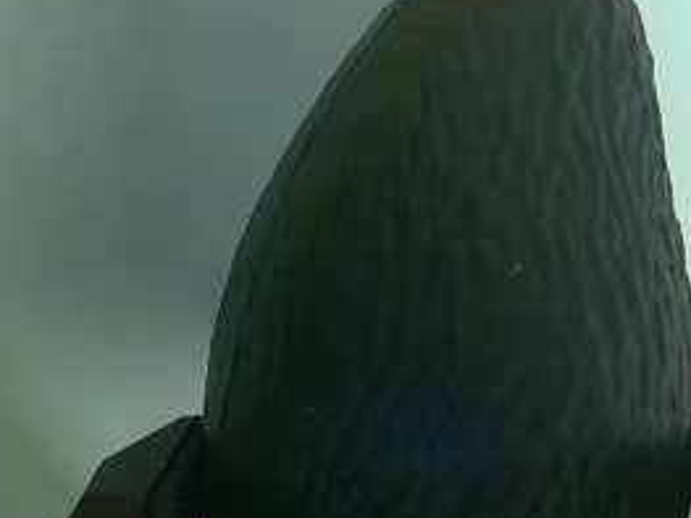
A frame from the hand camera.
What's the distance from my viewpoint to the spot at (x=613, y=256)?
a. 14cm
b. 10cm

b.

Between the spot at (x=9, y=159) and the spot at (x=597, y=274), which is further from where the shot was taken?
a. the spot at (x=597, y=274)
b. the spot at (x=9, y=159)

b.

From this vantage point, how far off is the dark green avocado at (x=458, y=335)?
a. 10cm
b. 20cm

a.

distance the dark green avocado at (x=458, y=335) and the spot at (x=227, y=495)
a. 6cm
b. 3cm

b.

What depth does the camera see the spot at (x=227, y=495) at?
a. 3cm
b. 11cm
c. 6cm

b.

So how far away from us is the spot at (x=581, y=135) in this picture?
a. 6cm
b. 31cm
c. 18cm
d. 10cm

d.

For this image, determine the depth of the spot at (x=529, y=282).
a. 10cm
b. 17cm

a.

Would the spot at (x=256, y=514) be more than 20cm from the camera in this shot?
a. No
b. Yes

a.

